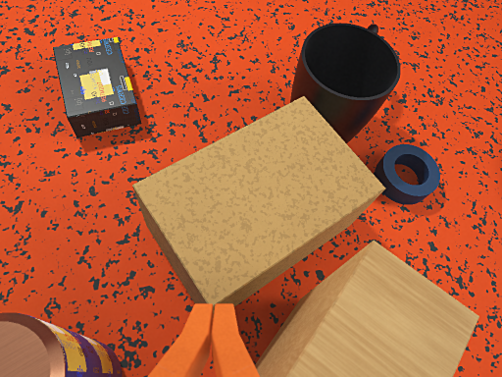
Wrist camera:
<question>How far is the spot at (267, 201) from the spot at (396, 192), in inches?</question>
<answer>5.8</answer>
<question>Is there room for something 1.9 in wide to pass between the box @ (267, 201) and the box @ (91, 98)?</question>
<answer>yes</answer>
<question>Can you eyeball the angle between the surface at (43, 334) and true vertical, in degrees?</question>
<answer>46</answer>
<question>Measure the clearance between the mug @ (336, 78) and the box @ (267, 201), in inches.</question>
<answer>0.4</answer>
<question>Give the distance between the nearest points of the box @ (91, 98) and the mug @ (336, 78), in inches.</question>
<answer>5.3</answer>
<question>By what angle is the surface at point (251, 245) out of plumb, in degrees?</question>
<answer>90</answer>
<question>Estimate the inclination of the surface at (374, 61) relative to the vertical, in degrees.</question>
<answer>2</answer>
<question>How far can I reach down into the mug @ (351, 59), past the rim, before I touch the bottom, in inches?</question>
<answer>3.3</answer>
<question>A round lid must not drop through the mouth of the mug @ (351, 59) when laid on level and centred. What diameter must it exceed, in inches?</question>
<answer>3.0</answer>
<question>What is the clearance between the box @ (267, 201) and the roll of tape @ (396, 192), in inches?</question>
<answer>1.9</answer>
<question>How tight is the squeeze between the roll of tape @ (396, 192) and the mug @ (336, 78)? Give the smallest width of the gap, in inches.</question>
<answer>1.2</answer>
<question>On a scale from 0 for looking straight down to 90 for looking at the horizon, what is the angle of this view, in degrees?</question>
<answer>27</answer>
